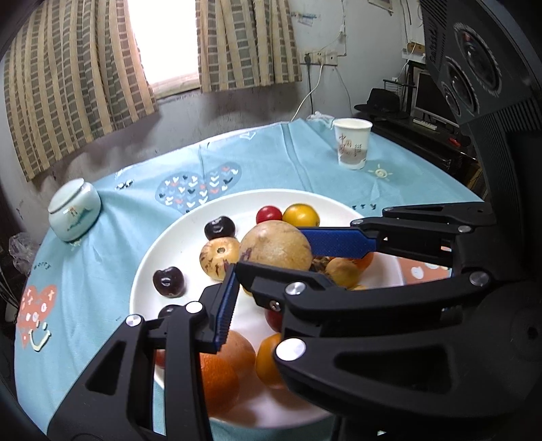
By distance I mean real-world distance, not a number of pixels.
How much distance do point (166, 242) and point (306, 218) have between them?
15.9cm

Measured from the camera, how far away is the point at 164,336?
0.059m

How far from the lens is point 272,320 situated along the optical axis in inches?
5.54

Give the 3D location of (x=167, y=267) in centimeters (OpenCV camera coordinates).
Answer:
(-11.5, 5.8, 20.5)

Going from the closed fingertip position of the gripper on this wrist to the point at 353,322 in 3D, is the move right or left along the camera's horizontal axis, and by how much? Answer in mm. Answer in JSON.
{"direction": "right", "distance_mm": 22}

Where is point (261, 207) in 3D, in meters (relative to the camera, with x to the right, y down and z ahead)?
(-0.012, -0.010, 0.266)

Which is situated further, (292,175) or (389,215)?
(292,175)

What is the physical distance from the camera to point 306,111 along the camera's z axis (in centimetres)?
102.7

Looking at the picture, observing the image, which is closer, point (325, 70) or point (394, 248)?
point (394, 248)

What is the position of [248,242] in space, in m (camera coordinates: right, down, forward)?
(-0.012, 0.015, 0.109)

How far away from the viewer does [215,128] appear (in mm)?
939

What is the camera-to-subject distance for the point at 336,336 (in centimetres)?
5.1

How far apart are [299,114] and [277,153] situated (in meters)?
0.742

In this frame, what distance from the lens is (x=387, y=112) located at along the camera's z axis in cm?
90.9

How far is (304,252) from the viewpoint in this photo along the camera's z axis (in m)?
0.105

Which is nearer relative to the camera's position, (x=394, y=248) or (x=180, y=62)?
(x=394, y=248)

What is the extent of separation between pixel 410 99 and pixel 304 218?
1469 mm

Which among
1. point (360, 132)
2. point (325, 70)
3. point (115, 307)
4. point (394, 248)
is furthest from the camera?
point (325, 70)

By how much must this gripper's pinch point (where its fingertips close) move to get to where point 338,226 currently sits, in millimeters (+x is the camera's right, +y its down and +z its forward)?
(79, -22, 103)

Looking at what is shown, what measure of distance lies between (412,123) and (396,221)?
109.1cm

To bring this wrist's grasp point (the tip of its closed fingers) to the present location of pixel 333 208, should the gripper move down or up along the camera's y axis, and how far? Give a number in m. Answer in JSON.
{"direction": "up", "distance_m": 0.043}

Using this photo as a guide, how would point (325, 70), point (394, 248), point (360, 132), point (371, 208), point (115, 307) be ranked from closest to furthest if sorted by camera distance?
point (394, 248)
point (115, 307)
point (371, 208)
point (360, 132)
point (325, 70)

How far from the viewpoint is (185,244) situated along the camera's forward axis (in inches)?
9.08

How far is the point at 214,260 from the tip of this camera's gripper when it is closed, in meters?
0.076

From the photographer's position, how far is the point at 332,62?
0.920 m

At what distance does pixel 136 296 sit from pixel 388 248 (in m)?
0.209

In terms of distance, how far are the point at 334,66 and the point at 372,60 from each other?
0.324 m
